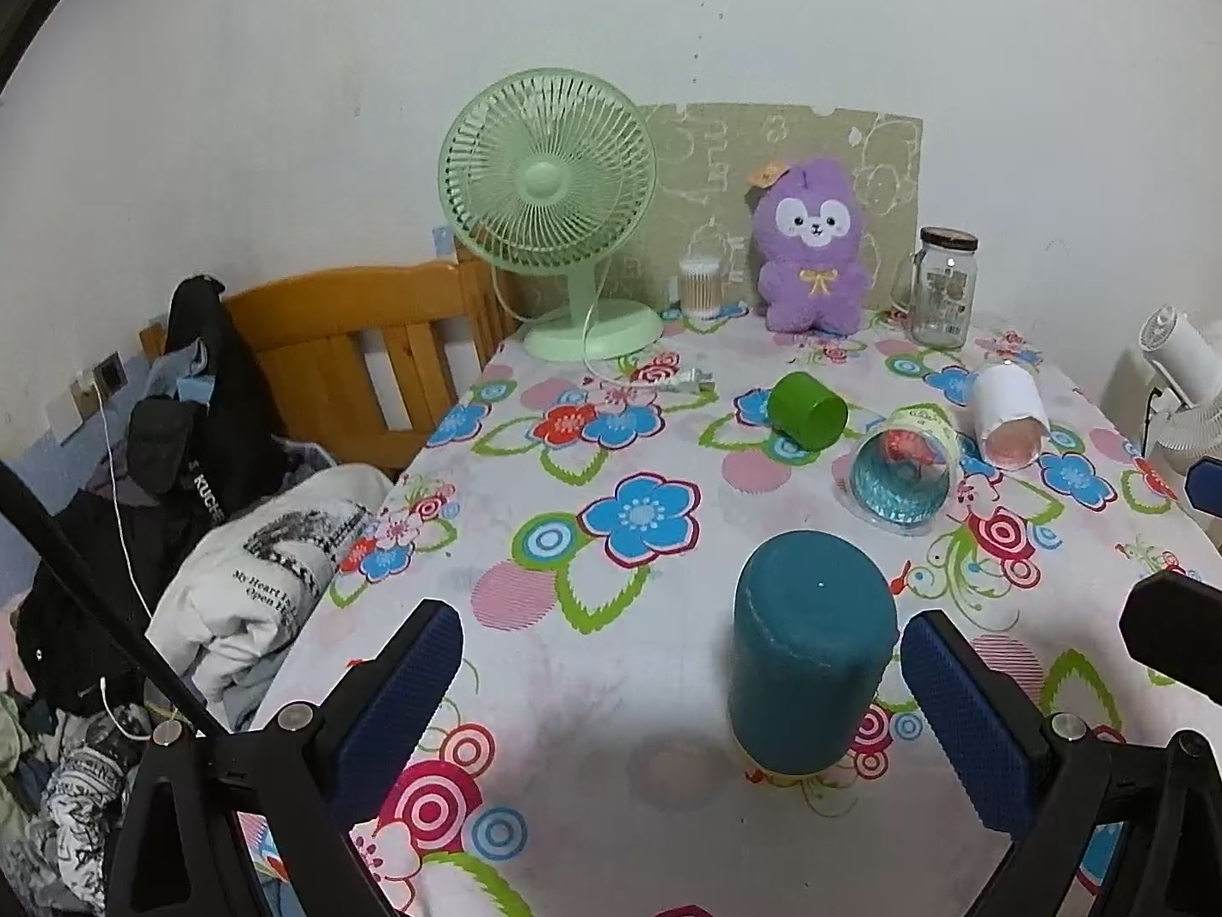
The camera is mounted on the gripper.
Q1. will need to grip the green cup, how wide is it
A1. 67 millimetres

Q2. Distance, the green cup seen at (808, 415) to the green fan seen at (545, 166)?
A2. 321 millimetres

